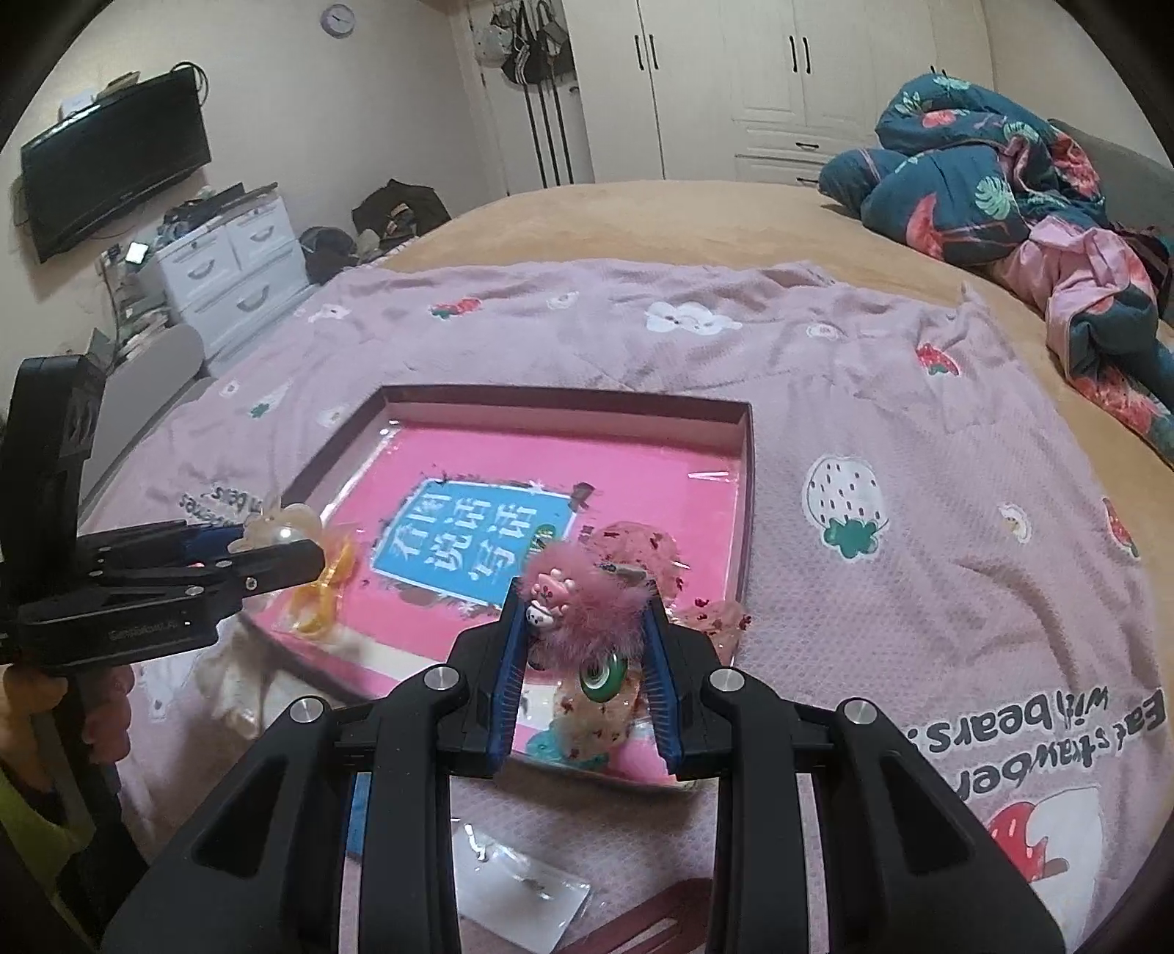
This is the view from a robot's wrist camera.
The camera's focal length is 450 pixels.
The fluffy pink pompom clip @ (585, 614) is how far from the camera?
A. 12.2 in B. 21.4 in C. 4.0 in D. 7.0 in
C

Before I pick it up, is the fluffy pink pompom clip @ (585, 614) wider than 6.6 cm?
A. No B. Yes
A

